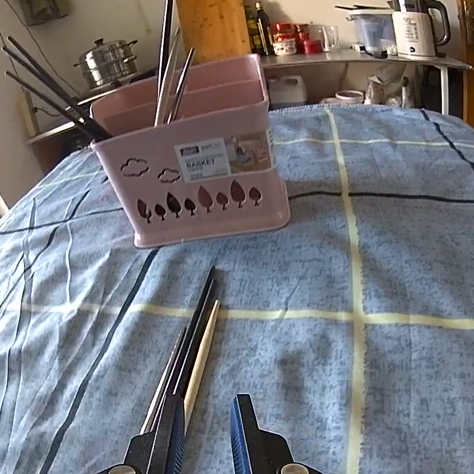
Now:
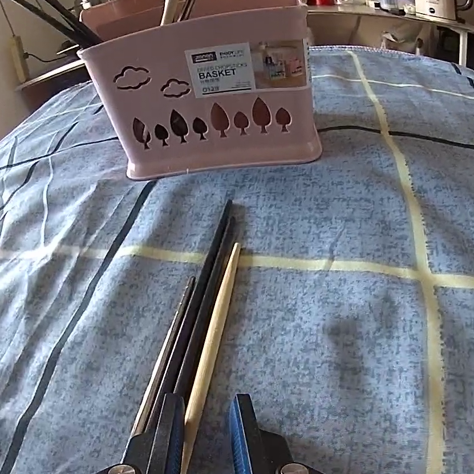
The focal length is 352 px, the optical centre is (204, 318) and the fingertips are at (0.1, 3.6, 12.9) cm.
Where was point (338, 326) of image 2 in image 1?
[286, 359]
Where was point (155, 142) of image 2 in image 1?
[155, 217]
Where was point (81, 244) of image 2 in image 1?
[100, 302]
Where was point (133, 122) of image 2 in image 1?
[137, 202]
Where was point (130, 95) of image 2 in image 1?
[134, 181]
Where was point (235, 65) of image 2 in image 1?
[214, 155]
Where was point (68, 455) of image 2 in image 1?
[94, 454]
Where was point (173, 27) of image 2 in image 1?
[164, 128]
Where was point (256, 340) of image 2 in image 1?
[227, 370]
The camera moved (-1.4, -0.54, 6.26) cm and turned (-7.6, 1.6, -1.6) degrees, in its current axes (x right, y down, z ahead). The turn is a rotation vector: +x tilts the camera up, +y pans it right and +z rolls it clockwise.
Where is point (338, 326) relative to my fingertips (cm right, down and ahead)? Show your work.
Match in image 1: (286, 359)
Lens distortion: too large to triangulate
Depth by eye ≈ 13.7 cm
Right of the camera ≈ 5.5 cm
Down from the camera ≈ 0.4 cm
From the fingertips = (right, down, depth) - fingertips = (5.5, 0.4, 13.7) - (0.1, 3.6, 12.9) = (5.4, -3.2, 0.8) cm
If I closed now, would that point be between the fingertips? no
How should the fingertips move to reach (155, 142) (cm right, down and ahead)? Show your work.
Match in image 1: (155, 217)
Lens distortion: too large to triangulate
Depth by eye ≈ 22.6 cm
Right of the camera ≈ -3.5 cm
Down from the camera ≈ -12.5 cm
From the fingertips = (right, down, depth) - fingertips = (-3.5, -12.5, 22.6) - (0.1, 3.6, 12.9) = (-3.6, -16.1, 9.7) cm
If I closed now, would that point be between the fingertips? no
